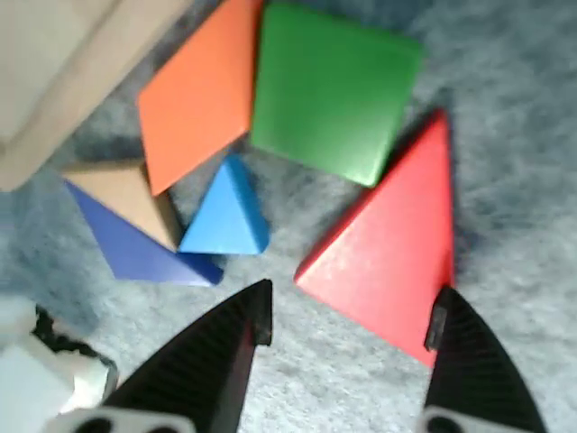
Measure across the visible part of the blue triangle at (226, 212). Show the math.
True span ≈ 2.4 cm
Endpoints: (203, 200), (268, 234)
Span in the image = √((268 − 203)² + (234 − 200)²) = 73 px
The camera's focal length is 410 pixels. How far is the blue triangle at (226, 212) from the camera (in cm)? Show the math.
Depth = focal length × true span ÷ span in the image = 410 × 2.4 ÷ 73 = 13.5 cm
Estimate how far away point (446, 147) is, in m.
0.095
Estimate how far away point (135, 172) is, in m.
0.128
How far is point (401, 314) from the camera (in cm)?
12.5
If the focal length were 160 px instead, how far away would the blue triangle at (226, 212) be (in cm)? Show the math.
Depth = focal length × true span ÷ span in the image = 160 × 2.4 ÷ 73 = 5.3 cm
